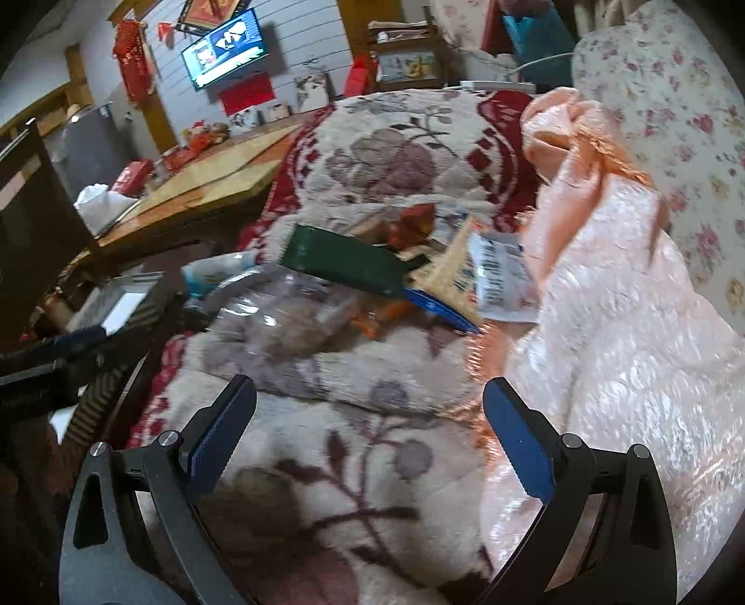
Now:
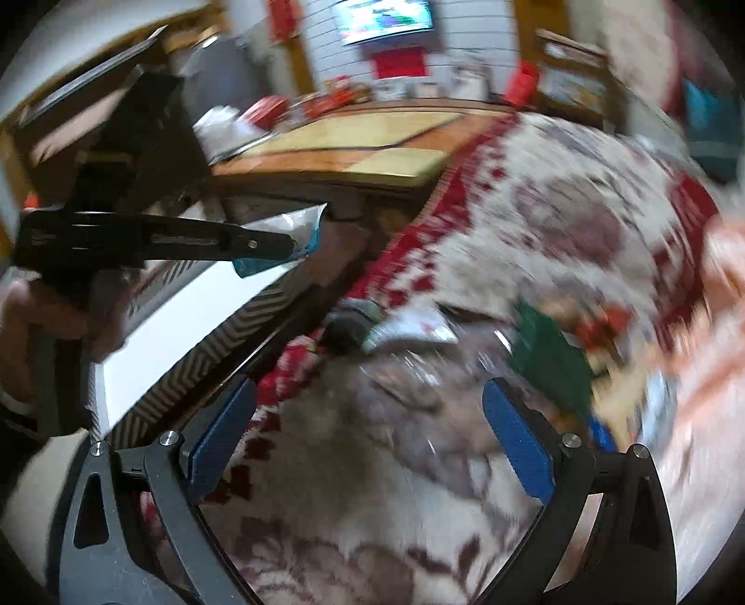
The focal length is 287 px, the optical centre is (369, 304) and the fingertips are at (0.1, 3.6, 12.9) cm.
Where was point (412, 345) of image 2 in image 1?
[230, 291]
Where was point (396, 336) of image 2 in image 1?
[218, 290]
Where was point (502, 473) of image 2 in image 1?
[330, 365]
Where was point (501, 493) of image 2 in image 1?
[338, 382]
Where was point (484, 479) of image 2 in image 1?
[313, 375]
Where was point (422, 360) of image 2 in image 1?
[240, 299]
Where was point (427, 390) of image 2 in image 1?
[250, 320]
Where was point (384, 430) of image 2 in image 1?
[229, 365]
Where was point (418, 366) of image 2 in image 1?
[238, 304]
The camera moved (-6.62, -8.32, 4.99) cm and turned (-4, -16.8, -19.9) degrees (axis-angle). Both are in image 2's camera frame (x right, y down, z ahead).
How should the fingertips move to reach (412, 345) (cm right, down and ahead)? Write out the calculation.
Match in image 1: (230, 291)
Lens distortion: small
Without the rotation = (230, 291) rotated by (4, 16.8, 19.9) degrees = (336, 244)
Parallax in y = 244 − 345 = -101 px
Pixels from centre = 244 − 304 = -60 px
Depth = (focal length × move down − pixels from centre × move ahead) ÷ parallax = (287 × (-8.32) − (-60) × 4.99) ÷ (-101) = (-2387.84 − (-299.4)) ÷ (-101) = -2088.44 ÷ (-101) = 20.7 cm
Right of the camera = (x − centre x) × depth ÷ focal length = (412 − 369) × 20.7 ÷ 287 = 3.1 cm
Down from the camera = (y − centre y) × depth ÷ focal length = (345 − 304) × 20.7 ÷ 287 = 3.0 cm
Offset = (right, down, depth) − fingertips = (3.1, 3.0, 20.7) − (0.1, 3.6, 12.9) = (3.0, -0.6, 7.8) cm
Would closing now pinch that exact spot? no
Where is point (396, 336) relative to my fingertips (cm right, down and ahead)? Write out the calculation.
Match in image 1: (218, 290)
Lens distortion: too large to triangulate
Estimated depth ≈ 19.7 cm
Right of the camera = (x − centre x) × depth ÷ focal length = (396 − 369) × 19.7 ÷ 287 = 1.9 cm
Down from the camera = (y − centre y) × depth ÷ focal length = (336 − 304) × 19.7 ÷ 287 = 2.2 cm
Offset = (right, down, depth) − fingertips = (1.9, 2.2, 19.7) − (0.1, 3.6, 12.9) = (1.8, -1.4, 6.8) cm
Would closing now pinch that exact spot? no
